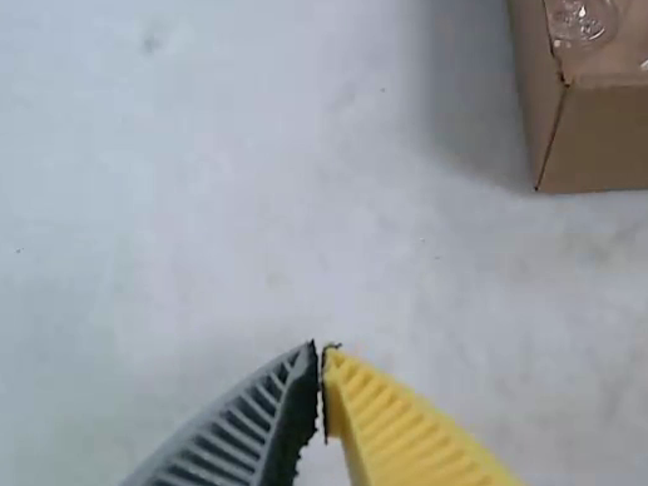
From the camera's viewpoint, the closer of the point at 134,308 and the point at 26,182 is the point at 134,308.
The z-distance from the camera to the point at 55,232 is 224 mm.
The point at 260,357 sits 186 mm from the camera.
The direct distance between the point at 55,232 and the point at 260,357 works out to 99 mm.
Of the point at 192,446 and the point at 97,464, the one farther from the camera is the point at 97,464.
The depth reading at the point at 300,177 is 218 mm.
